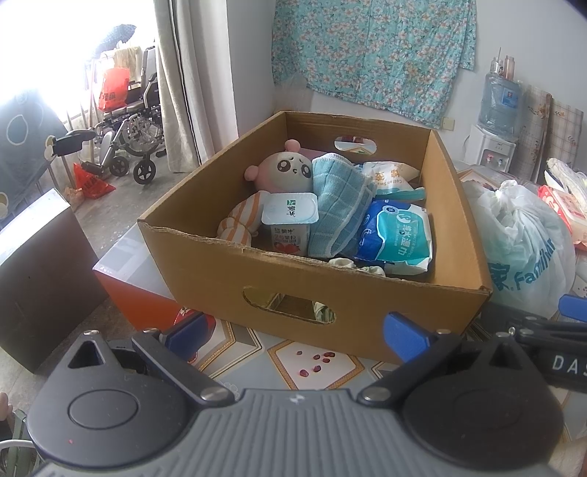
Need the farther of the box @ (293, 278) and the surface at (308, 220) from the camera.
The surface at (308, 220), I'd say.

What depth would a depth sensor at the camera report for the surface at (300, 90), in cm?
The surface at (300, 90) sits about 170.9 centimeters away.

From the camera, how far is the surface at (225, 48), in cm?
113.8 centimeters, roughly.

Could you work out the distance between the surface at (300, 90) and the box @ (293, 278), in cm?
roughly 190.7 centimeters

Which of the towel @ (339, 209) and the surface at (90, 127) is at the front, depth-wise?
The towel @ (339, 209) is closer to the camera.

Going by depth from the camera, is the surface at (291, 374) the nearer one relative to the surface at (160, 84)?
Yes

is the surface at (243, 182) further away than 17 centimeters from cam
Yes

